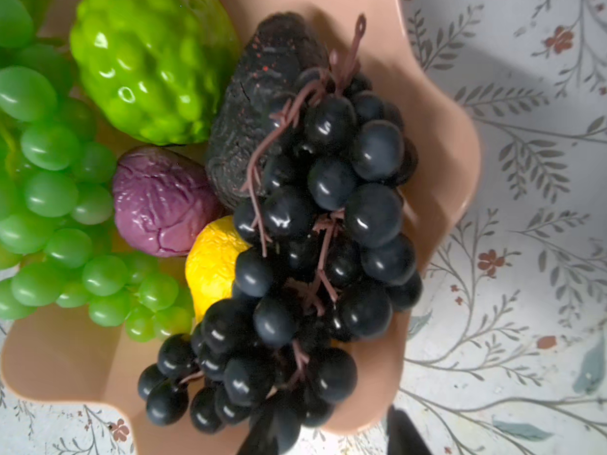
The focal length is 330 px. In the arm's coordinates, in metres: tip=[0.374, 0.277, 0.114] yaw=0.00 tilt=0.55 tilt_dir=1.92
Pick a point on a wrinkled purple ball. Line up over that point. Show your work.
Wrinkled purple ball: pixel (161, 202)
Going straight down, the gripper lands at: (344, 399)
Gap right in the picture ≈ -0.089 m
Gap up in the picture ≈ 0.070 m
Picture right, in the arm's axes = (cos(yaw), sin(yaw)) = (cos(0.00), sin(0.00)) = (1.000, 0.000)
Picture up, in the arm's axes = (-sin(yaw), cos(yaw)) = (0.000, 1.000)
Move = gap right × picture right + gap up × picture up = -0.089 × (1.000, 0.000) + 0.070 × (0.000, 1.000) = (-0.089, 0.070) m
Goal = tip + move = (0.374, 0.277) + (-0.089, 0.070) = (0.285, 0.347) m
Distance to move = √((-0.089)² + 0.070²) = 0.113 m
Lined up already (within 0.02 m)? 0.113 ≥ 0.02, so no
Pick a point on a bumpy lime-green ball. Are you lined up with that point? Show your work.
Bumpy lime-green ball: pixel (151, 50)
Going straight down, the gripper lands at: (344, 399)
Gap right in the picture ≈ -0.075 m
Gap up in the picture ≈ 0.122 m
Picture right, in the arm's axes = (cos(yaw), sin(yaw)) = (cos(0.00), sin(0.00)) = (1.000, 0.000)
Picture up, in the arm's axes = (-sin(yaw), cos(yaw)) = (0.000, 1.000)
Move = gap right × picture right + gap up × picture up = -0.075 × (1.000, 0.000) + 0.122 × (0.000, 1.000) = (-0.075, 0.122) m
Goal = tip + move = (0.374, 0.277) + (-0.075, 0.122) = (0.299, 0.399) m
Distance to move = √((-0.075)² + 0.122²) = 0.143 m
Lined up (within 0.02 m)? 0.143 ≥ 0.02, so no
